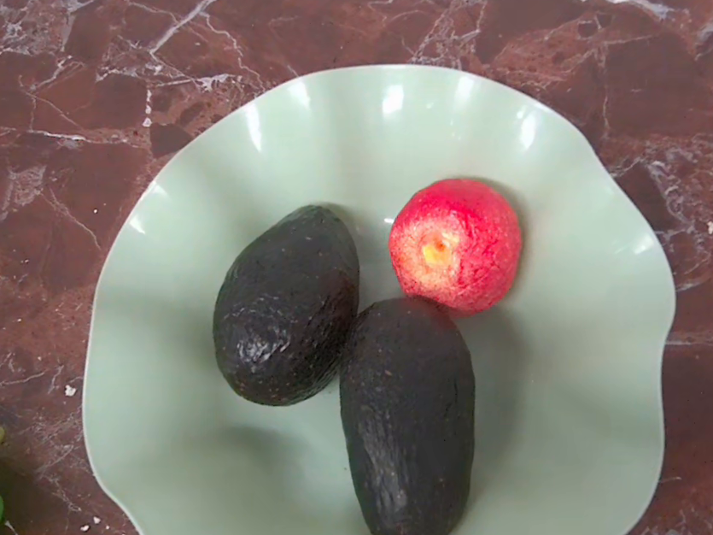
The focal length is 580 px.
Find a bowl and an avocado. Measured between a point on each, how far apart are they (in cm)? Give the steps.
Bowl: at (229, 478), depth ≈ 23.8 cm
Avocado: at (405, 374), depth ≈ 21.8 cm
Difference in the image plane ≈ 8.3 cm
Depth difference = 23.8 - 21.8 = 2.0 cm
Straight-line distance = √(difference in the image plane² + depth difference²) = √(8.3² + 2.0²) = 8.5 cm
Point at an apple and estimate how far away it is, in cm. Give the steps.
Location: (456, 232)
Edge pixels: (395, 220), (517, 265)
Span in pixels = √((517 - 395)² + (265 - 220)²) = 130 px
Physical span ≈ 5.4 cm
Depth = focal length · physical span / span in pixels = 580 · 5.4 / 130 = 24.1 cm
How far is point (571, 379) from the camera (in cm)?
23.3
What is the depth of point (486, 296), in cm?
24.3
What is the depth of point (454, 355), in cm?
22.5
